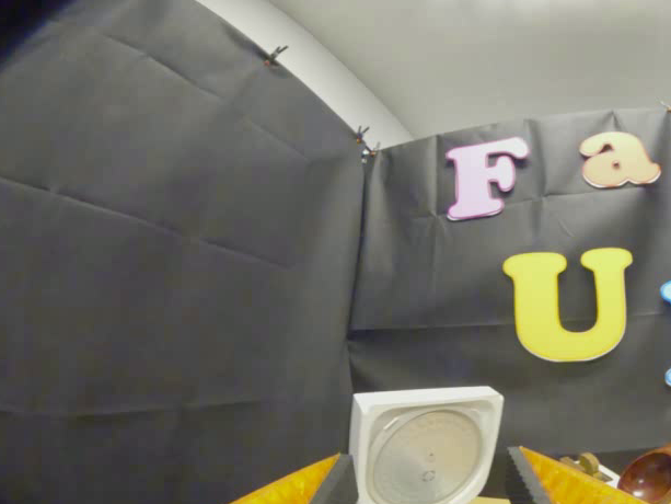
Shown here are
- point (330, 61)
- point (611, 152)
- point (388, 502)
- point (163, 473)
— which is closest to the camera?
point (388, 502)

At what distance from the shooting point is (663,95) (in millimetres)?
1481

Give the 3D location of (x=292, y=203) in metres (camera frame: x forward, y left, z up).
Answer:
(1.098, 0.139, 0.175)

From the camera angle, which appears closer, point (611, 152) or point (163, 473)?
point (163, 473)

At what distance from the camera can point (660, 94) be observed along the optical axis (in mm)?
1494

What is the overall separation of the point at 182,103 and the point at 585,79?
262.7cm

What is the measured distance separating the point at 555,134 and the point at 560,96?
5.733 ft

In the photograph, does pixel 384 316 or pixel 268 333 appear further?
pixel 384 316

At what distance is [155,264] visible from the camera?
0.670 m

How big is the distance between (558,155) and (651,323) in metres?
0.698

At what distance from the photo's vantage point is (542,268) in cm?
83.8

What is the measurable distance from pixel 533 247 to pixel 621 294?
11.95 inches

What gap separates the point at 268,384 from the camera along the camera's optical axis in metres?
0.864

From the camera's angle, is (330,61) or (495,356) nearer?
(495,356)

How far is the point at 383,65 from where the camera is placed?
2.544 m

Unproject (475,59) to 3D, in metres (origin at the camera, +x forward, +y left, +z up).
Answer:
(2.167, -0.918, 1.732)

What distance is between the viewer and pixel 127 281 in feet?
1.994

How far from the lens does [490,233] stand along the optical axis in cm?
100.6

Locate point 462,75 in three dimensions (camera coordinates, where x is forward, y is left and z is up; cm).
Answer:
(237.2, -88.6, 166.8)

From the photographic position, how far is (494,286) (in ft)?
3.040

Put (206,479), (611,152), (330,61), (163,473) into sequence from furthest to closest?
(330,61) > (611,152) > (206,479) > (163,473)

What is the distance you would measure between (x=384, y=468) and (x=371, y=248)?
0.957 metres

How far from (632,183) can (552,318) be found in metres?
0.553
